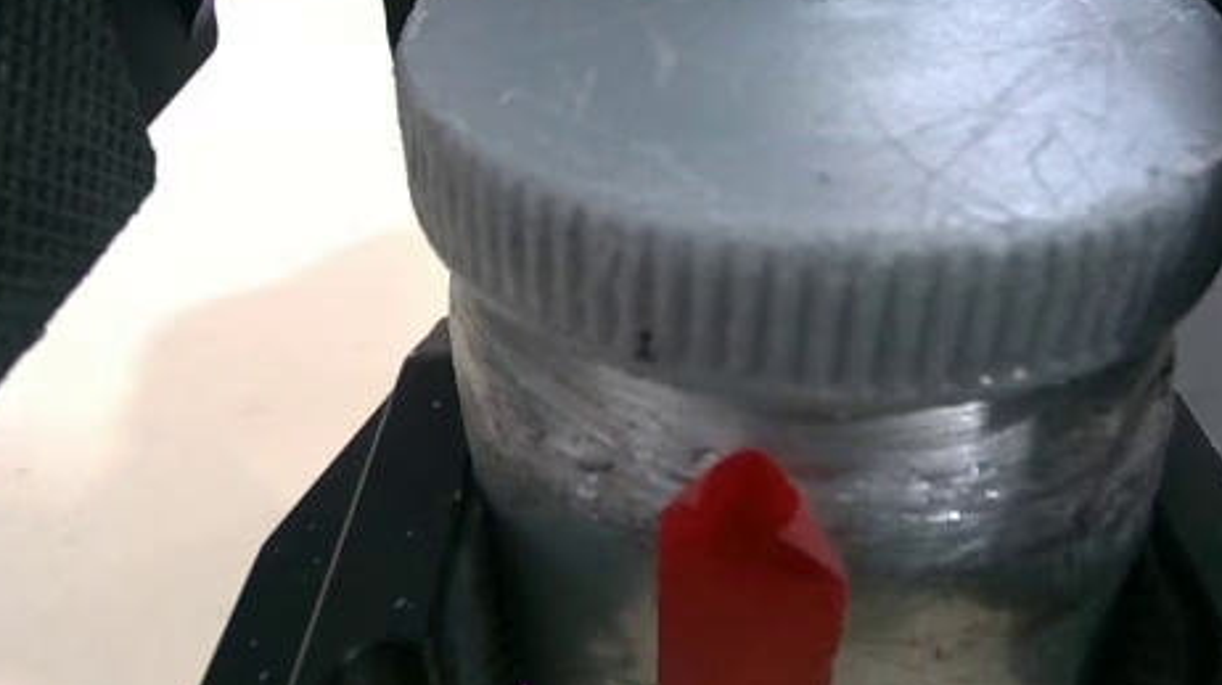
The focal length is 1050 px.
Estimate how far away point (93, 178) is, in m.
0.071
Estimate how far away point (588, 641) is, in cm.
6.3
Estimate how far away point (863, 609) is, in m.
0.057
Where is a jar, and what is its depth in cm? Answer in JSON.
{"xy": [829, 678], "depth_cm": 5.8}
